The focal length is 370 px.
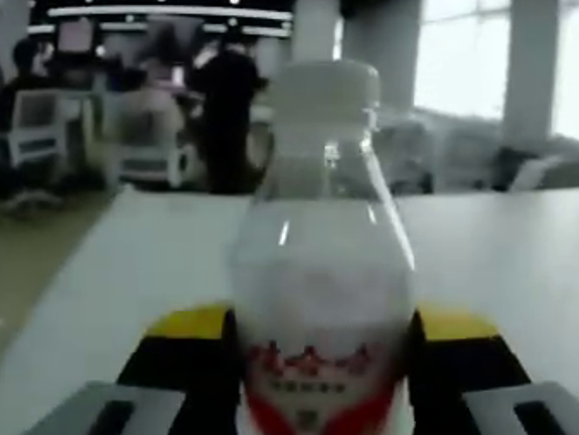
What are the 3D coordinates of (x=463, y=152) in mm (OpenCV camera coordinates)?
(1227, -431, 2350)

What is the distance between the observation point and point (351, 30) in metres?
5.372

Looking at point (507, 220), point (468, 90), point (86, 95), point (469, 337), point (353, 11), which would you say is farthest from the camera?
point (353, 11)

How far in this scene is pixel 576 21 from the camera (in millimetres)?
1825

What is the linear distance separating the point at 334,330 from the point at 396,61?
5.383m

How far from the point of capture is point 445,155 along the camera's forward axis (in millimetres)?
2365

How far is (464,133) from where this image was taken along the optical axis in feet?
7.563

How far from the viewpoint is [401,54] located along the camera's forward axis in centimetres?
456.6

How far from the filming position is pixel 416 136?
8.828 feet

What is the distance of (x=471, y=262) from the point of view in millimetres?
768

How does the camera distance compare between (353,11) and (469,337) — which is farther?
(353,11)

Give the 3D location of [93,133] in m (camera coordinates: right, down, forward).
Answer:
(-1.916, -0.728, 3.114)

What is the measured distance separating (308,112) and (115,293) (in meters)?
0.605

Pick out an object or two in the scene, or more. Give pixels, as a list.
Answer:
- clear plastic water bottle [322, 315]

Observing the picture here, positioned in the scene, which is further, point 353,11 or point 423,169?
point 353,11

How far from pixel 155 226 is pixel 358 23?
5.777m

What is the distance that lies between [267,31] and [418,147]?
3.545m

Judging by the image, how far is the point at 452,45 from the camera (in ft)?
11.407
